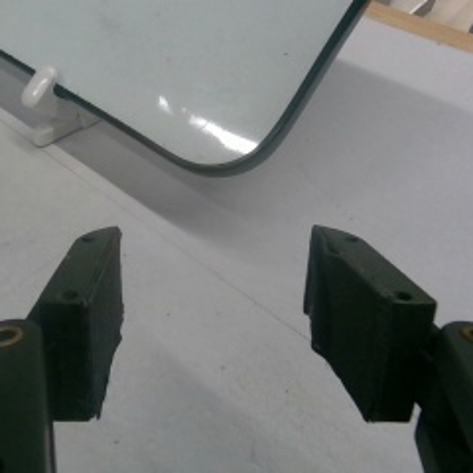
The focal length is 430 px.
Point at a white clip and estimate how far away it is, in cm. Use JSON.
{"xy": [67, 119], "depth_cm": 22.6}
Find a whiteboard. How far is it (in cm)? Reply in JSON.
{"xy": [196, 71], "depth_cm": 18.0}
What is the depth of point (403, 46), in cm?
32.7
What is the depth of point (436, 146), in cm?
24.6
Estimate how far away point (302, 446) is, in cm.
13.8
